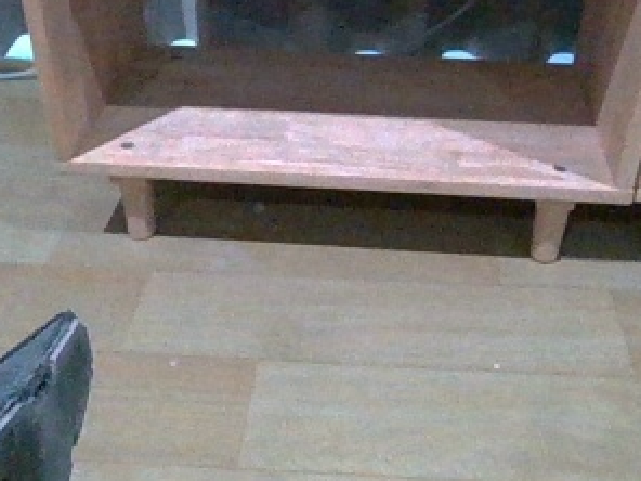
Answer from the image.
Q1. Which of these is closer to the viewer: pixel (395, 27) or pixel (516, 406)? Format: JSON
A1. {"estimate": "pixel (516, 406)"}

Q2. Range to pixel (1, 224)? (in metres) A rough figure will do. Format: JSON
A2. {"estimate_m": 0.98}

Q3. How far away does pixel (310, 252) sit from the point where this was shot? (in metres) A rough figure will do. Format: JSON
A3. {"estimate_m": 0.95}

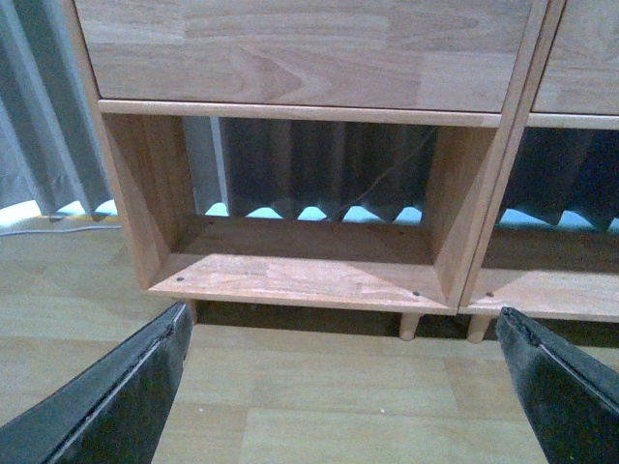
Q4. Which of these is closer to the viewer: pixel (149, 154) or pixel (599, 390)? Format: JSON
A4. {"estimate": "pixel (599, 390)"}

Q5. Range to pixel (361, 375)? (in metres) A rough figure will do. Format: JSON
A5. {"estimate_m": 0.72}

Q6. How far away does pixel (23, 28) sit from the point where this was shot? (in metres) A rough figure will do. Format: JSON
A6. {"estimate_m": 0.83}

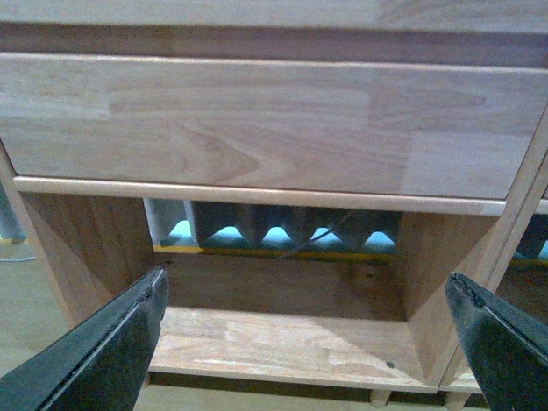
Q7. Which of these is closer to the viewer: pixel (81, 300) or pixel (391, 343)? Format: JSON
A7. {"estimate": "pixel (81, 300)"}

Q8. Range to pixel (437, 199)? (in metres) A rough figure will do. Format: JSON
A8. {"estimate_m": 0.39}

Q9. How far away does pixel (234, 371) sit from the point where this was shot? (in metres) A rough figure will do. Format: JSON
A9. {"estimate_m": 0.60}

